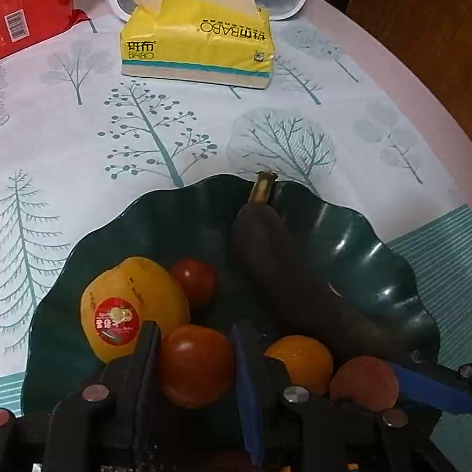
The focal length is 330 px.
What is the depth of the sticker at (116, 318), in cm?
13.8
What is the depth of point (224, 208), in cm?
19.8
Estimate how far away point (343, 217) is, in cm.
19.3
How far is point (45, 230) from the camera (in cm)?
20.7
